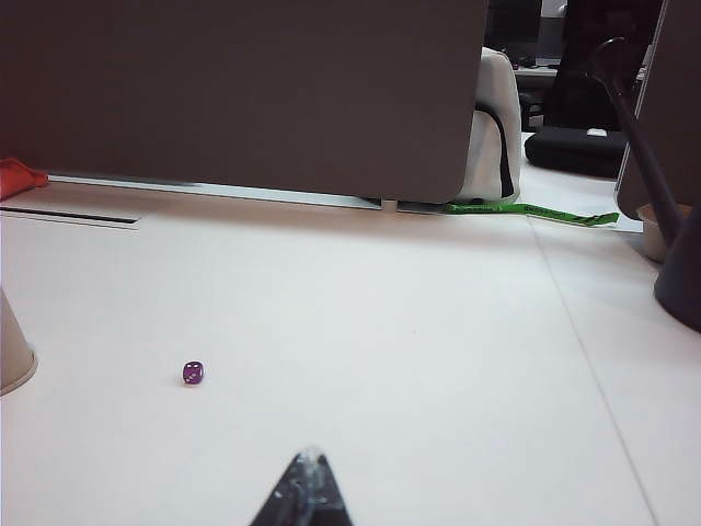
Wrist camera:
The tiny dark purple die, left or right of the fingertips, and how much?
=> 0.114 m to the left, more or less.
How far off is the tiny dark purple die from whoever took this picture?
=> Approximately 0.363 m.
